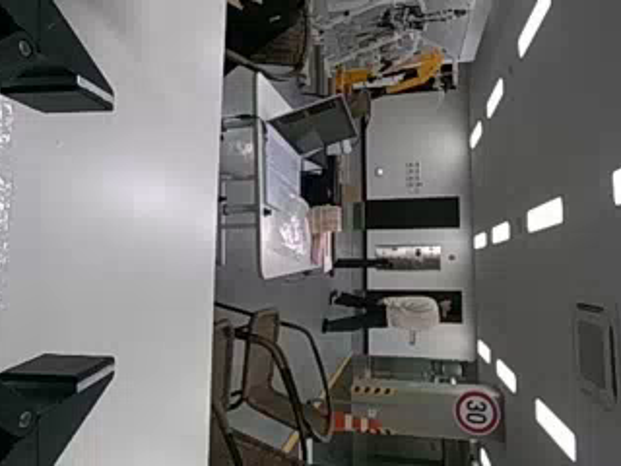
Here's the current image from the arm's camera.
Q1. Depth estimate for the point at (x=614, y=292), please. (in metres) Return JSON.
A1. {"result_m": 3.38}

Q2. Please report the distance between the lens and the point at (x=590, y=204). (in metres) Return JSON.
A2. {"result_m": 3.79}

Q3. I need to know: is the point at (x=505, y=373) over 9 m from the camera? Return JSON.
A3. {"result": false}

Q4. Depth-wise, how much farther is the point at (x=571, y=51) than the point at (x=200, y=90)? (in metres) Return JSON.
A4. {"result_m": 3.56}

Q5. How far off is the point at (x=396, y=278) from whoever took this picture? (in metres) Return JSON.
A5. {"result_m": 9.91}

